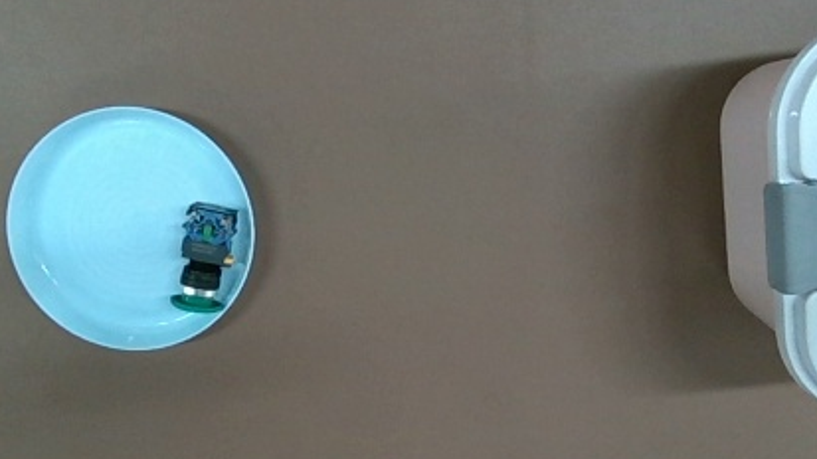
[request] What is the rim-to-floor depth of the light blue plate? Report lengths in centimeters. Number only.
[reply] 1.7
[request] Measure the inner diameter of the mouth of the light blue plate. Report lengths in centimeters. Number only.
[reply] 17.4
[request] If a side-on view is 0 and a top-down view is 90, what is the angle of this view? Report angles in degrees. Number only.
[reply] 80
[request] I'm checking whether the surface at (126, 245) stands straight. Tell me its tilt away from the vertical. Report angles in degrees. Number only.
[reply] 89
